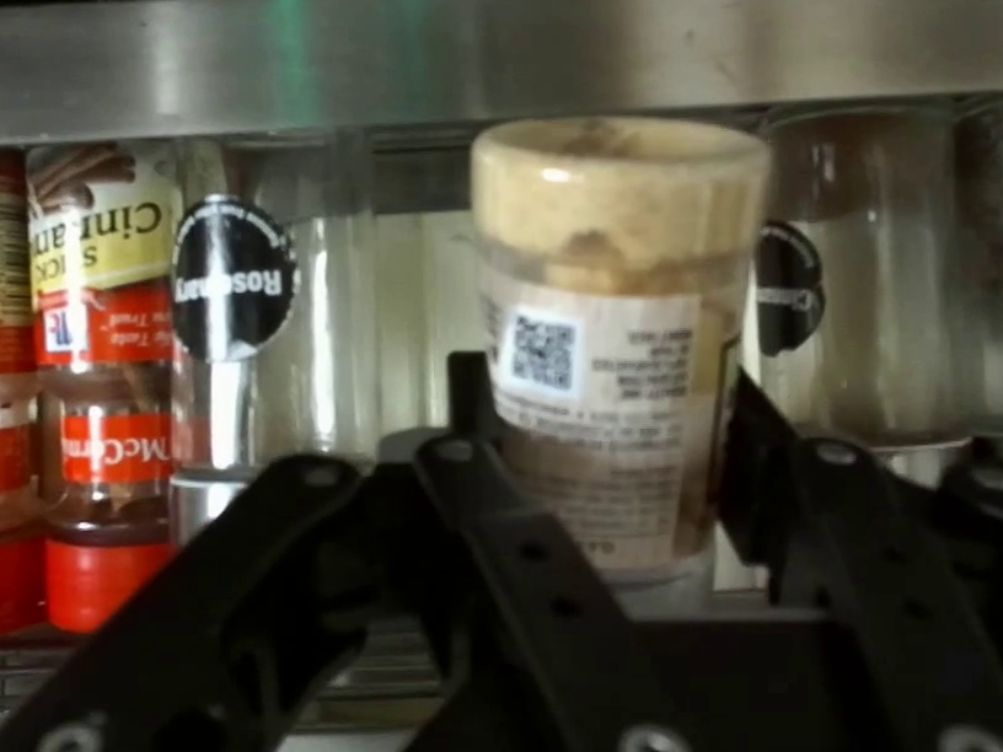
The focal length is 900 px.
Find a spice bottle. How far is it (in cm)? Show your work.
Pixel: (611, 396)
Opposite edges: (488, 338), (734, 369)
Span in pixels = √((734 - 488)² + (369 - 338)²) = 248 px
Physical span ≈ 3.7 cm
Depth = focal length · physical span / span in pixels = 900 · 3.7 / 248 = 13.4 cm
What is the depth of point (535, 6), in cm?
15.5
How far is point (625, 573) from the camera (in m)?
0.138
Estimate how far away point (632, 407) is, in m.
0.130
